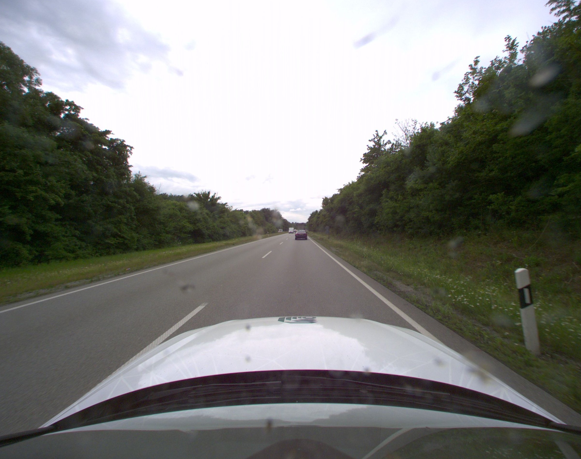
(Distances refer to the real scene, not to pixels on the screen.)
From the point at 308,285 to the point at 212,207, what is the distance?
169 feet

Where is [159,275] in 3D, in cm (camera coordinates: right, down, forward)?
(-450, 157, 811)

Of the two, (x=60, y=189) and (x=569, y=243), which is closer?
(x=569, y=243)

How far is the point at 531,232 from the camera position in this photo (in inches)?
305

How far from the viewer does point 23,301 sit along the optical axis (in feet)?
17.3

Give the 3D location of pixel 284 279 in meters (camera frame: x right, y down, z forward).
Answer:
(-0.17, 1.51, 7.12)

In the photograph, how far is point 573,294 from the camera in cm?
501

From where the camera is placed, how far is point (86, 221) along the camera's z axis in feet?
65.5

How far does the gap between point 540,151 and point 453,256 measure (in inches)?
185

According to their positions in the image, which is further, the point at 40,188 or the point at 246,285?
the point at 40,188

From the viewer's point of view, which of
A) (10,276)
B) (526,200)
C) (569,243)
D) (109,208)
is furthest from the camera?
(109,208)

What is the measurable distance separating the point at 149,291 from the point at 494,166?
1246 cm

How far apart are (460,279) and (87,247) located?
2447cm

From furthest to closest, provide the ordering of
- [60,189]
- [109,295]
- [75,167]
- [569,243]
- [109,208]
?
[109,208]
[75,167]
[60,189]
[569,243]
[109,295]

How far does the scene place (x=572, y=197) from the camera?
22.1ft

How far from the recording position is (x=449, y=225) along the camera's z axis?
11.6 meters

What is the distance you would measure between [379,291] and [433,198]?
8.66m

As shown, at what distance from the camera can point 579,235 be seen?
6.51 metres

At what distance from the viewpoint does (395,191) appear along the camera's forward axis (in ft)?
61.6

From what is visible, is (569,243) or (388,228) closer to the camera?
(569,243)

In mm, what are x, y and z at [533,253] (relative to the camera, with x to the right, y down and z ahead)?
(7360, 706, 6961)

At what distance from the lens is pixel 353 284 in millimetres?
6290

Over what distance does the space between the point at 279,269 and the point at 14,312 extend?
6588mm
